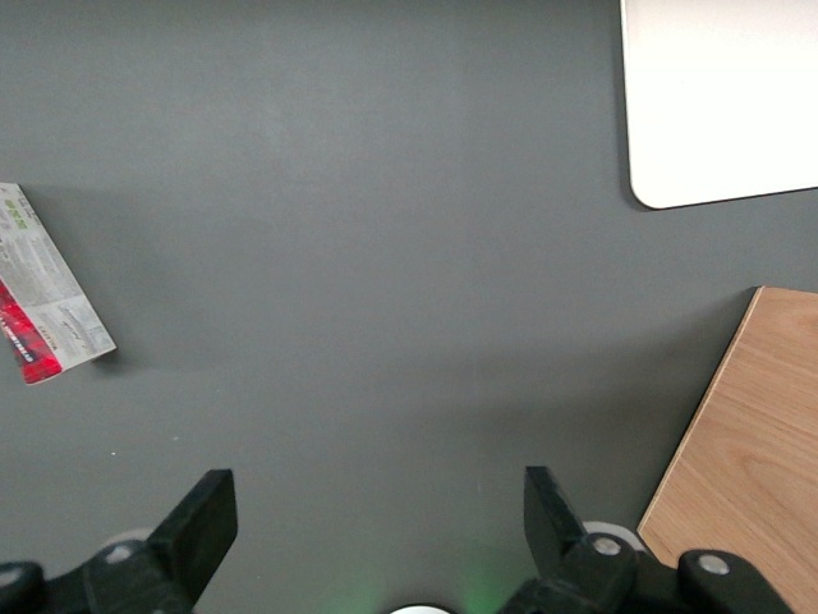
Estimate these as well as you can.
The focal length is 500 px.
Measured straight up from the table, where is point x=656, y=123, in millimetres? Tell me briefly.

Relative to the table, the height of point x=656, y=123 is 0 millimetres.

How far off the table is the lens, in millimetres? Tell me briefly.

The camera is 586 millimetres above the table.

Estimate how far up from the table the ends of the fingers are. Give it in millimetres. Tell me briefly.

To bring its tips level with the table, the hand must descend 436 millimetres.

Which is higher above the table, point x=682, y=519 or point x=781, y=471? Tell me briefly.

The one that's higher is point x=781, y=471.

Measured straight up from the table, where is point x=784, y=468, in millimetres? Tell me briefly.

Point x=784, y=468 is 160 millimetres above the table.

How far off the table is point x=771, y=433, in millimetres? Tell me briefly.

Relative to the table, the height of point x=771, y=433 is 128 millimetres.

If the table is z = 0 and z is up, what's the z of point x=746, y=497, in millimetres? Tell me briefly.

Relative to the table, the height of point x=746, y=497 is 139 millimetres.

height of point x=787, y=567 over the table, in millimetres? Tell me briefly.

Measured up from the table, point x=787, y=567 is at 211 millimetres.

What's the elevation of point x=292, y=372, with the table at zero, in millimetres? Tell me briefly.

Relative to the table, the height of point x=292, y=372 is 0 millimetres.

